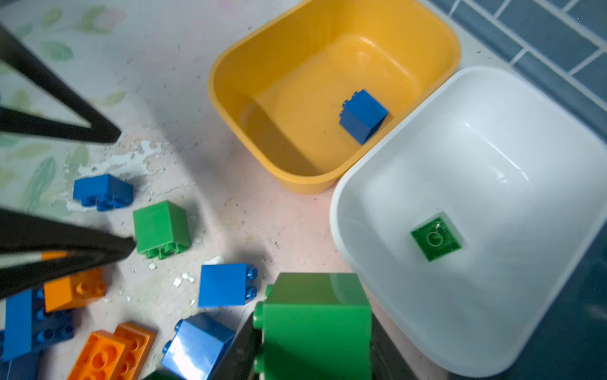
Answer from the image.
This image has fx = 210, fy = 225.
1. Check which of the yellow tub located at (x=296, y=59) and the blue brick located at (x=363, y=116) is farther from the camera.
yellow tub
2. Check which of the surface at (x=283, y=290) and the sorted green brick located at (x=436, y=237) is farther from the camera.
sorted green brick located at (x=436, y=237)
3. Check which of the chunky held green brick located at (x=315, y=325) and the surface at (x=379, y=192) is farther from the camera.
surface at (x=379, y=192)
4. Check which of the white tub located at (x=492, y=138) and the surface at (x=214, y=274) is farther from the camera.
white tub located at (x=492, y=138)
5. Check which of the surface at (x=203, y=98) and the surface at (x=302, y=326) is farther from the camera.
surface at (x=203, y=98)
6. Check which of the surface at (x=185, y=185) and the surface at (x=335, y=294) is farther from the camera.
surface at (x=185, y=185)
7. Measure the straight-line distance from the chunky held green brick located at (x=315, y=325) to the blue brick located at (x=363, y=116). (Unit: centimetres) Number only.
20.7
